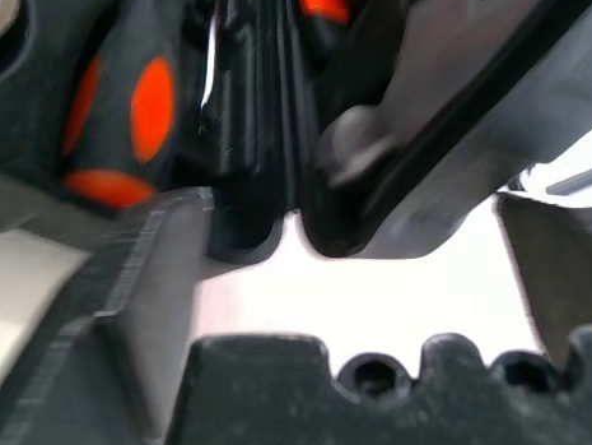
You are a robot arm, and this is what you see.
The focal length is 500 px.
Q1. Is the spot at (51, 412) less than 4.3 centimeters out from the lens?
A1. nope

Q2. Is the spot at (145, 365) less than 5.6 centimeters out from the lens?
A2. nope

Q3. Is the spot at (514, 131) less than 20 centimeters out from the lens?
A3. yep

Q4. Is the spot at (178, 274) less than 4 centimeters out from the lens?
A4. nope

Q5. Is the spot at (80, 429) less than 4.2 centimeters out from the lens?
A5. nope

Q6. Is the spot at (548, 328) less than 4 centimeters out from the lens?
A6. nope

